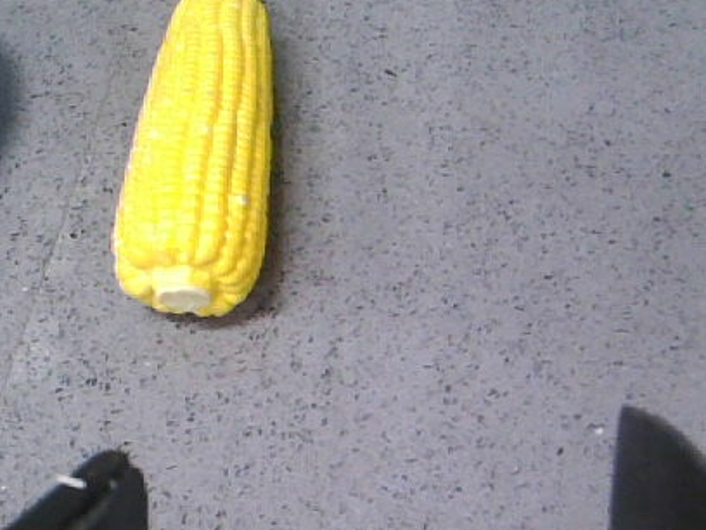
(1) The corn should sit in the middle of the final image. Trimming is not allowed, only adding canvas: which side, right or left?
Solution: left
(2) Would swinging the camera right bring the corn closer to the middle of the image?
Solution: no
